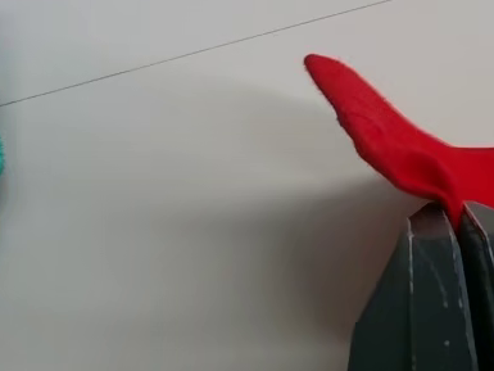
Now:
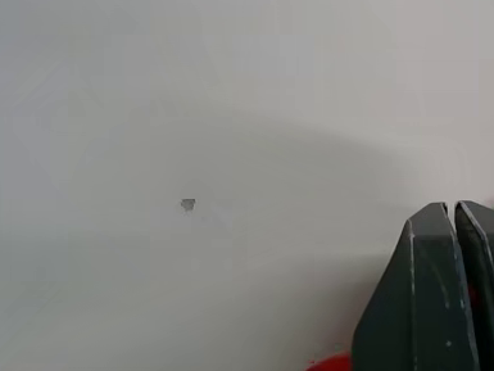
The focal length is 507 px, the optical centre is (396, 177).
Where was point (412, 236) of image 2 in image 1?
on the gripper
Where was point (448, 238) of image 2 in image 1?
on the gripper
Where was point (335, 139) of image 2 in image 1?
out of view
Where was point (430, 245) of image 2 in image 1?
on the gripper
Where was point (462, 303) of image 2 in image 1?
on the gripper
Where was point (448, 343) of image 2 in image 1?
on the gripper
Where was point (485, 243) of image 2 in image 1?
on the gripper
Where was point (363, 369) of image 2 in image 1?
on the gripper
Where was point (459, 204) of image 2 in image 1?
on the gripper
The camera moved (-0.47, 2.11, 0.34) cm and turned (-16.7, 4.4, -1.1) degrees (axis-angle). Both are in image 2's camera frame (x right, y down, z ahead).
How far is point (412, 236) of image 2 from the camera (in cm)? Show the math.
In image 1: it moves with the camera, so can't triangulate
Estimated depth: about 7.5 cm
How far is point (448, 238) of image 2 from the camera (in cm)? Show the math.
In image 1: it moves with the camera, so can't triangulate
Estimated depth: about 7.4 cm
